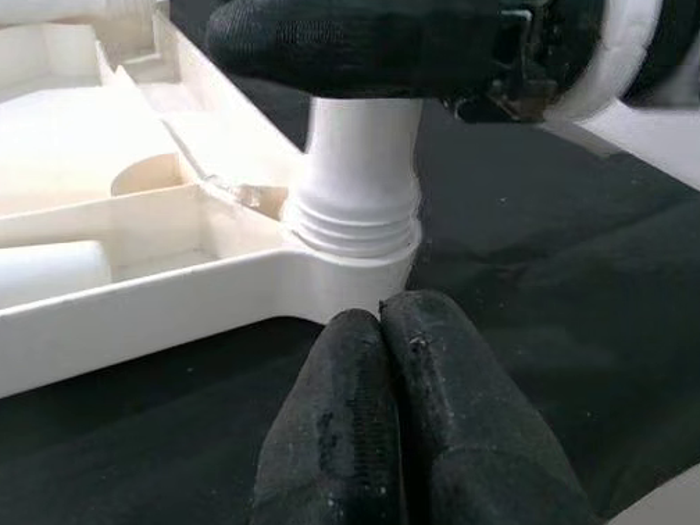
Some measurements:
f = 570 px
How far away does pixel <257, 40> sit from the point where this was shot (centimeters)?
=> 12.0 cm.
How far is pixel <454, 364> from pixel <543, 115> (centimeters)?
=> 10.9 cm.
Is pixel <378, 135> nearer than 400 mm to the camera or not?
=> Yes.
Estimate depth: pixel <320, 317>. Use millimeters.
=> 233 mm.
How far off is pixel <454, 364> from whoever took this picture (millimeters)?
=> 70 mm.
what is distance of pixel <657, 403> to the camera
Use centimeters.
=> 25.3 cm.
